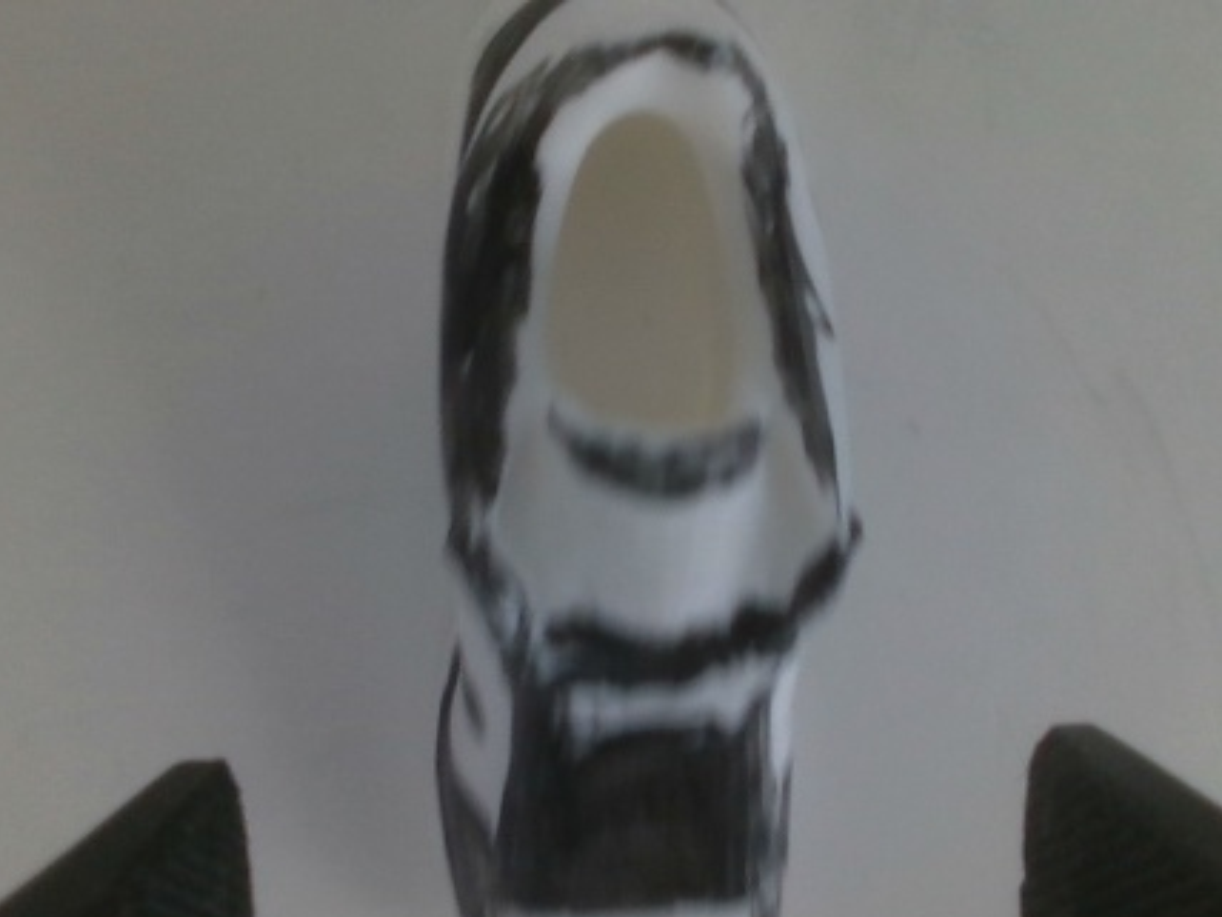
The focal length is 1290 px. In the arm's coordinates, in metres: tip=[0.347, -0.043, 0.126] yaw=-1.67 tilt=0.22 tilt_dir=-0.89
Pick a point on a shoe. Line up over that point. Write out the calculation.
Shoe: pixel (635, 572)
Where the gripper would land: (579, 685)
Offset right in the image: about 0.008 m
Offset up in the image: about 0.015 m
Image right, in the arm's axes = (cos(yaw), sin(yaw)) = (cos(-1.67), sin(-1.67)) = (-0.099, -0.995)
Image up, in the arm's axes = (-sin(yaw), cos(yaw)) = (0.995, -0.099)
Move = offset right * image right + offset up * image up = 0.008 * (-0.099, -0.995) + 0.015 * (0.995, -0.099) = (0.014, -0.009) m
Target = tip + move = (0.347, -0.043) + (0.014, -0.009) = (0.361, -0.052) m
Distance to move = sqrt(0.014^2 + (-0.009)^2) = 0.017 m
Lined up already (within 0.02 m)? 0.017 < 0.02, so yes
